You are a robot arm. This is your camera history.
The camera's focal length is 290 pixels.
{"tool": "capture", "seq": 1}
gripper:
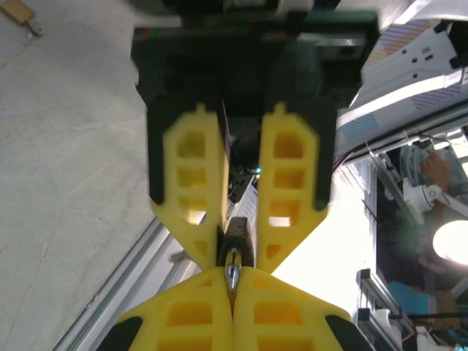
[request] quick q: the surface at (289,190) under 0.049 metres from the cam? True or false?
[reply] False.
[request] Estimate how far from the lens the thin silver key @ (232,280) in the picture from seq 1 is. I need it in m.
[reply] 0.080 metres from the camera.
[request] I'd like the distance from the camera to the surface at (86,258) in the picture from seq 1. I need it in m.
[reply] Somewhere near 0.299 metres.
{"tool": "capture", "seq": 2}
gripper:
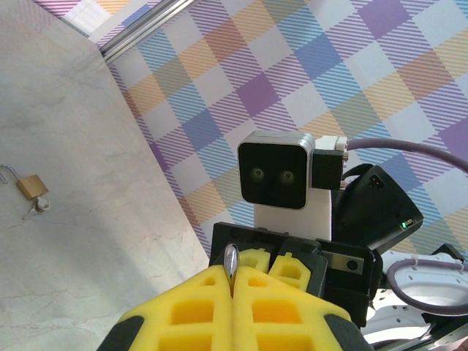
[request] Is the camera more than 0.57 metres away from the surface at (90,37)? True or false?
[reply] True.
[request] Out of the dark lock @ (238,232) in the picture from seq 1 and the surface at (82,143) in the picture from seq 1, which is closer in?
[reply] It's the dark lock @ (238,232) in the picture from seq 1.
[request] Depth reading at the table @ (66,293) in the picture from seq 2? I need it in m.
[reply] The depth is 0.301 metres.
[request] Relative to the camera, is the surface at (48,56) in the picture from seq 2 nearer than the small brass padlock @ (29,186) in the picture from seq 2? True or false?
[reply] False.
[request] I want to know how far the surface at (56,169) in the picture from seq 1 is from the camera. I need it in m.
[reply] It's 0.307 metres away.
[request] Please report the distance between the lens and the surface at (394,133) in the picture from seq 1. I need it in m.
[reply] It's about 0.698 metres away.
